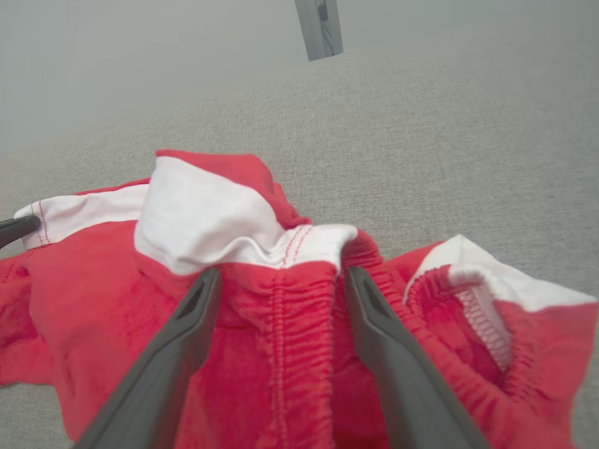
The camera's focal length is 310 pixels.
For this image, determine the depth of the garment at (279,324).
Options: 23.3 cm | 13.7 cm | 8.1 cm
8.1 cm
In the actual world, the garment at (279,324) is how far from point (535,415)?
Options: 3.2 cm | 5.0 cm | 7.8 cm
7.8 cm
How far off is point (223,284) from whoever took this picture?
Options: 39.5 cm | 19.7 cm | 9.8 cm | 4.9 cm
9.8 cm
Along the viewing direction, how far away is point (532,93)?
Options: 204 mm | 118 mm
204 mm
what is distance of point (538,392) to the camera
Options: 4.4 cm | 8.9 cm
8.9 cm
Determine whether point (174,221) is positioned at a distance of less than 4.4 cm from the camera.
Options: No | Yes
No
